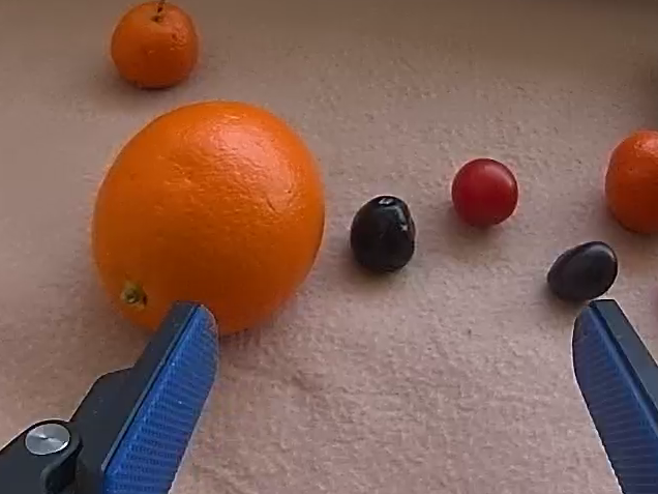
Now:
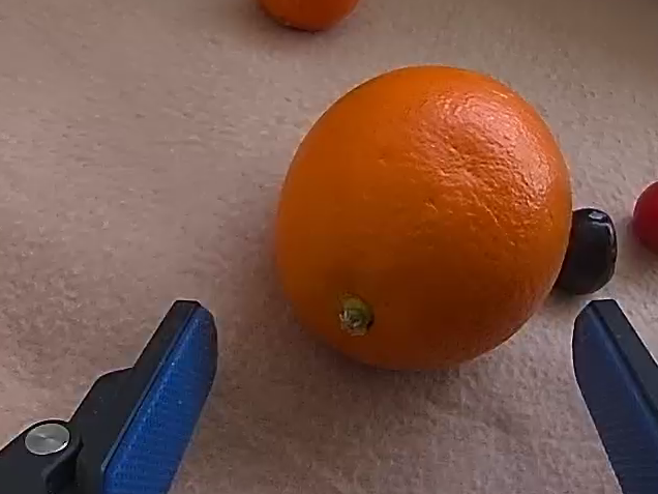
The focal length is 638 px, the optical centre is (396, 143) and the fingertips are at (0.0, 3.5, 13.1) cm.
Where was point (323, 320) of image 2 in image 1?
[120, 303]
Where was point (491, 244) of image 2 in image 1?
[209, 231]
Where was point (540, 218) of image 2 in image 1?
[252, 205]
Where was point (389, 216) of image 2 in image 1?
[134, 220]
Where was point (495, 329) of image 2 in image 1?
[241, 300]
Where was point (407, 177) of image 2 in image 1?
[142, 190]
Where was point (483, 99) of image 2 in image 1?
[211, 123]
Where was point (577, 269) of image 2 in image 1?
[384, 250]
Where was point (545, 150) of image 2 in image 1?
[281, 152]
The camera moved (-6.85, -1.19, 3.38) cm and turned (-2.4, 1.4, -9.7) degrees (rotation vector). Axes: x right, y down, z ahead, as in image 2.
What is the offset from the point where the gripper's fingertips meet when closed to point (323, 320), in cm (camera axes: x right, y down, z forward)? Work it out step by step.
In image 1: (120, 303)
Lens distortion: too large to triangulate
Estimated depth: about 12.1 cm
Right of the camera = (x - centre x) * depth / focal length = (323 - 396) * 12.1 / 638 = -1.4 cm
Down from the camera = (y - centre y) * depth / focal length = (320 - 143) * 12.1 / 638 = 3.4 cm
From the fingertips = (right, down, depth) - fingertips = (-1.4, 3.4, 12.1) - (0.0, 3.5, 13.1) = (-1.4, -0.1, -1.0) cm
Between the fingers? yes
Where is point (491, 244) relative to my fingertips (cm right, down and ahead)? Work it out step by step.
In image 1: (209, 231)
Lens distortion: small
Without the rotation = (209, 231) rotated by (2.4, -1.4, 9.7) degrees = (183, 170)
Shift in x = 183 - 491 = -308 px
Pixels from centre = 183 - 396 = -213 px
Depth = (focal length * move right - pixels from centre * move ahead) / shift = (638 * (-6.85) - (-213) * 3.38) / (-308) = (-4370.3 - (-719.94)) / (-308) = -3650.36 / (-308) = 11.9 cm
Right of the camera = (x - centre x) * depth / focal length = (491 - 396) * 11.9 / 638 = 1.8 cm
Down from the camera = (y - centre y) * depth / focal length = (244 - 143) * 11.9 / 638 = 1.9 cm
From the fingertips = (right, down, depth) - fingertips = (1.8, 1.9, 11.9) - (0.0, 3.5, 13.1) = (1.8, -1.6, -1.2) cm
Between the fingers? no
